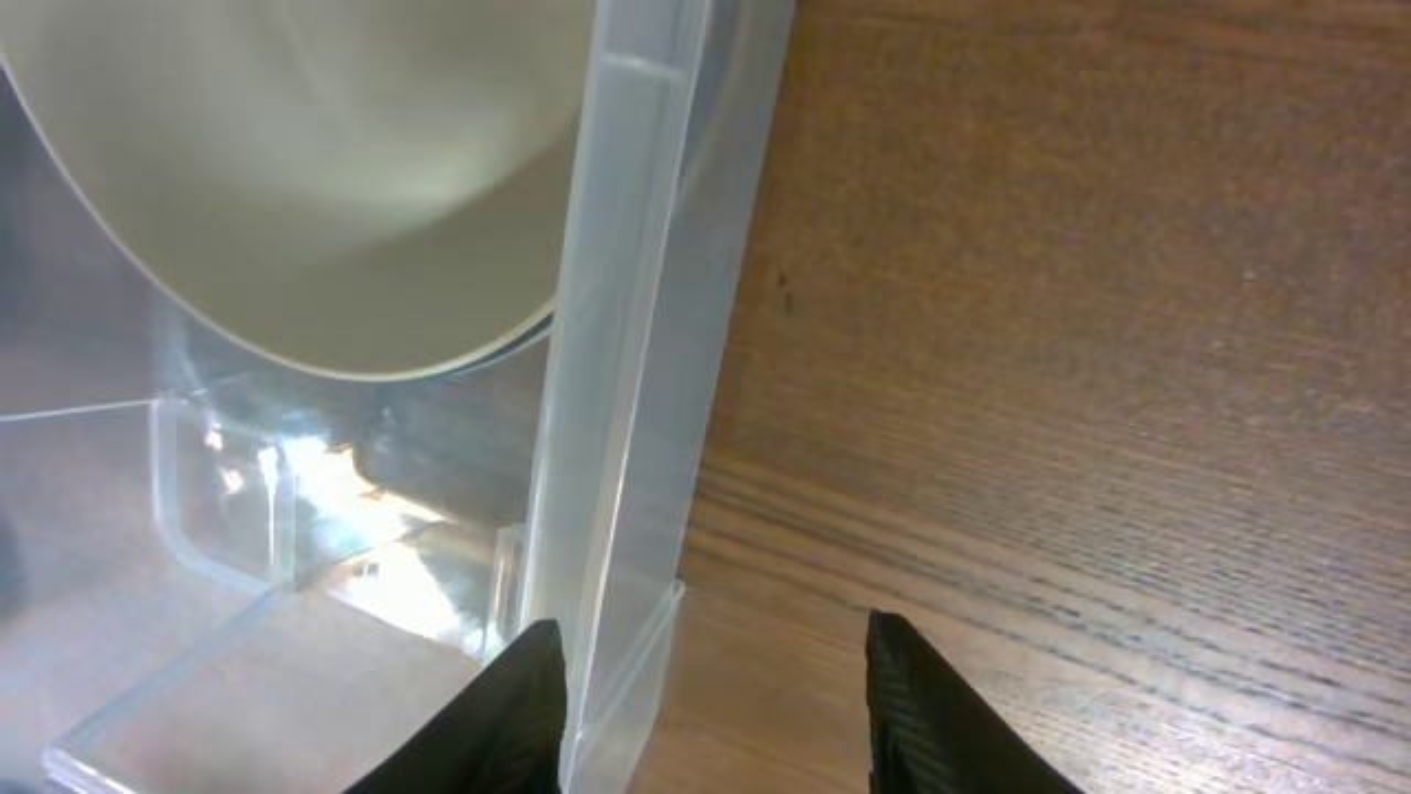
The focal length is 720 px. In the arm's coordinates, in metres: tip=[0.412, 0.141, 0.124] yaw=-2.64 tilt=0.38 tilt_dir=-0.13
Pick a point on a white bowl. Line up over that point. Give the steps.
White bowl: pixel (311, 146)
Spot straight below the gripper: (833, 423)
Offset right in the picture ~ -0.171 m
Offset up in the picture ~ 0.085 m
Picture right, in the arm's axes = (cos(yaw), sin(yaw)) = (cos(-2.64), sin(-2.64)) = (-0.877, -0.481)
Picture up, in the arm's axes = (-sin(yaw), cos(yaw)) = (0.481, -0.877)
Move = offset right * picture right + offset up * picture up = -0.171 * (-0.877, -0.481) + 0.085 * (0.481, -0.877) = (0.191, 0.008) m
New position = tip + move = (0.412, 0.141) + (0.191, 0.008) = (0.603, 0.149) m
Length of the move = sqrt(0.191**2 + 0.008**2) = 0.191 m
Already lined up (within 0.02 m)? 0.191 >= 0.02, so no
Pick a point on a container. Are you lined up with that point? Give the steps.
Container: pixel (292, 537)
Spot straight below the gripper: (833, 423)
Offset right in the picture ~ -0.226 m
Offset up in the picture ~ -0.069 m
Picture right, in the arm's axes = (cos(yaw), sin(yaw)) = (cos(-2.64), sin(-2.64)) = (-0.877, -0.481)
Picture up, in the arm's axes = (-sin(yaw), cos(yaw)) = (0.481, -0.877)
Move = offset right * picture right + offset up * picture up = -0.226 * (-0.877, -0.481) + (-0.069) * (0.481, -0.877) = (0.165, 0.169) m
New position = tip + move = (0.412, 0.141) + (0.165, 0.169) = (0.577, 0.310) m
Length of the move = sqrt(0.165**2 + 0.169**2) = 0.236 m
Lined up (within 0.02 m)? 0.236 >= 0.02, so no
